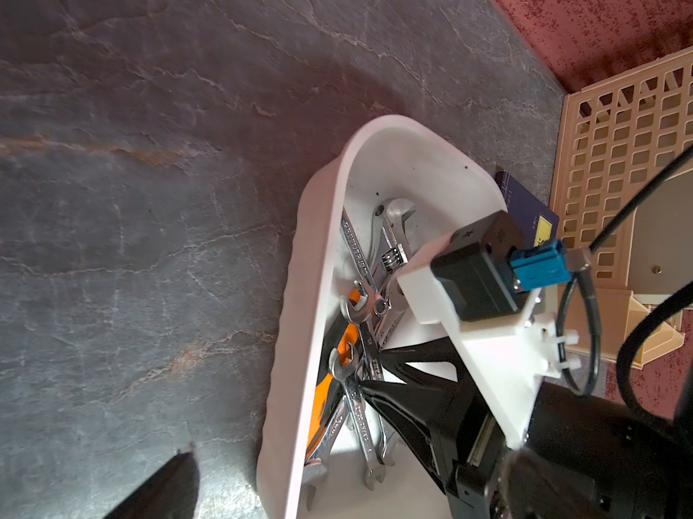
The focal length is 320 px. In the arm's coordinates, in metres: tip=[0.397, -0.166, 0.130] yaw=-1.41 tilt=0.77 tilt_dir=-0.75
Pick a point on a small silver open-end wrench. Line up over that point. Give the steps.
Small silver open-end wrench: at (344, 373)
Where the gripper would land: (228, 372)
Error right in the picture ≈ 0.071 m
Error up in the picture ≈ -0.010 m
Picture right, in the arm's axes = (cos(yaw), sin(yaw)) = (cos(-1.41), sin(-1.41)) = (0.160, -0.987)
Picture up, in the arm's axes = (-sin(yaw), cos(yaw)) = (0.987, 0.160)
Move = error right * picture right + error up * picture up = 0.071 * (0.160, -0.987) + (-0.010) * (0.987, 0.160) = (0.001, -0.072) m
New position = tip + move = (0.397, -0.166) + (0.001, -0.072) = (0.398, -0.238) m
Length of the move = sqrt(0.001^2 + (-0.072)^2) = 0.072 m
Lined up before moving (within 0.02 m)? 0.072 >= 0.02, so no
